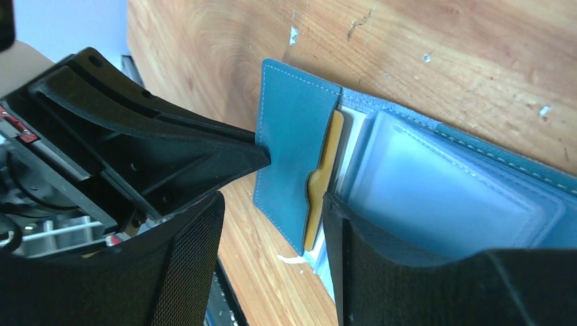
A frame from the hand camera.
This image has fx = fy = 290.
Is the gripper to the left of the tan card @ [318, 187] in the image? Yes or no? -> yes
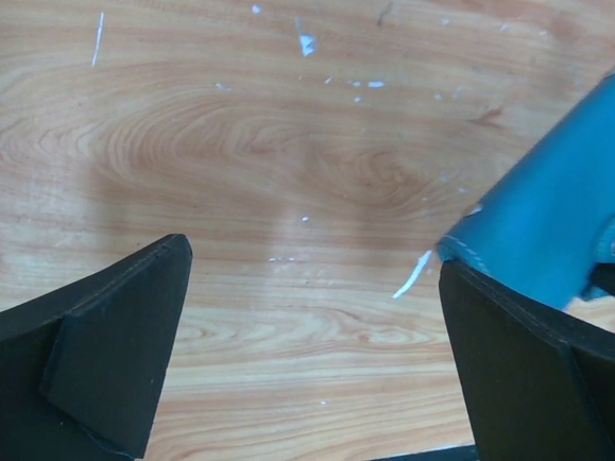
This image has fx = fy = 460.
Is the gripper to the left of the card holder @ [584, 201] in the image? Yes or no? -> yes
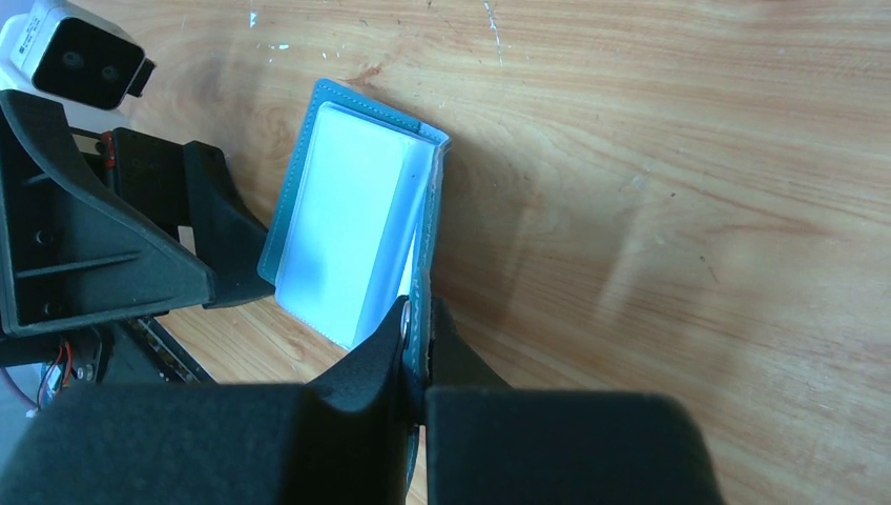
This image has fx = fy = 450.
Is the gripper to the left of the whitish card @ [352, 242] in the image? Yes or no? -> no
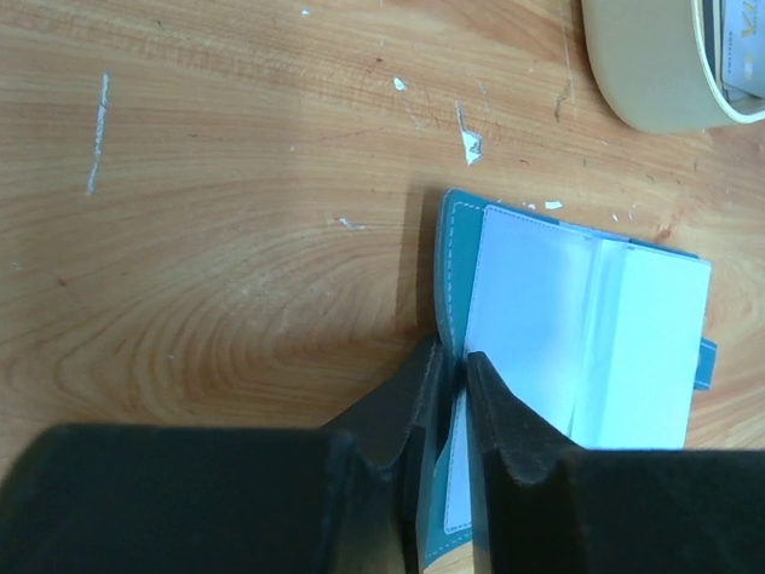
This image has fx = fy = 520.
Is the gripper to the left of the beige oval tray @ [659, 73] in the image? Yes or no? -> yes
